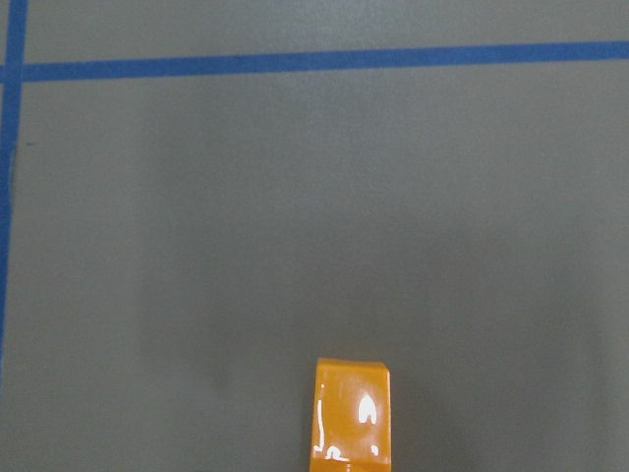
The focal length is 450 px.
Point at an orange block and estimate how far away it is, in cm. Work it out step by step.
Location: (352, 390)
Edges: (313, 415), (390, 415)
Apparent size = 390 - 313 = 77 px
True size: about 3.1 cm
Depth = focal length * true size / apparent size = 450 * 3.1 / 77 = 18.1 cm
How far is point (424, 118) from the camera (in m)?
0.228
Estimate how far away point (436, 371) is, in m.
0.214
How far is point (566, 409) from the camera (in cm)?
21.0
